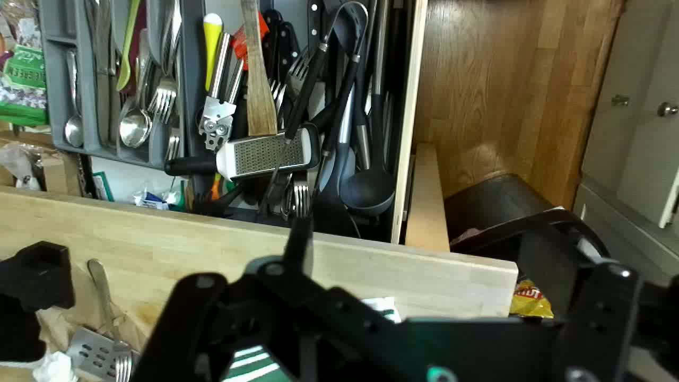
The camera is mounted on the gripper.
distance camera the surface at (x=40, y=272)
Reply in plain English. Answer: 52.6 cm or so.
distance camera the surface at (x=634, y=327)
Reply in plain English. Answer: 8.6 cm or so.
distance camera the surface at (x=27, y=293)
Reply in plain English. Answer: 51.9 cm or so.
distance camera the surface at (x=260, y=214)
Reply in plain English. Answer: 64.1 cm or so.
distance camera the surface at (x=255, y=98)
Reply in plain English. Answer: 58.5 cm or so.
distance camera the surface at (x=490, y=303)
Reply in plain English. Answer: 45.5 cm or so.
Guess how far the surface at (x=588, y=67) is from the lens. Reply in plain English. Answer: Approximately 115.6 cm.
